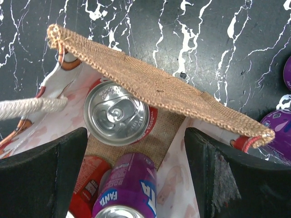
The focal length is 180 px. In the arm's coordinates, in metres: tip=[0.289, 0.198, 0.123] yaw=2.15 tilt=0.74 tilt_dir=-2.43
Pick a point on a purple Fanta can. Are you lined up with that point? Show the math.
Purple Fanta can: at (127, 191)
Spot straight below the gripper: (135, 130)
Gap right in the picture ~ -0.010 m
Gap up in the picture ~ -0.063 m
Picture right, in the arm's axes = (cos(yaw), sin(yaw)) = (cos(2.15), sin(2.15)) = (-0.547, 0.837)
Picture up, in the arm's axes = (-sin(yaw), cos(yaw)) = (-0.837, -0.547)
Move = gap right * picture right + gap up * picture up = -0.010 * (-0.547, 0.837) + (-0.063) * (-0.837, -0.547) = (0.058, 0.026) m
New position = tip + move = (0.289, 0.198) + (0.058, 0.026) = (0.347, 0.224) m
Length of the move = sqrt(0.058**2 + 0.026**2) = 0.064 m
Lined up (within 0.02 m)? 0.064 >= 0.02, so no
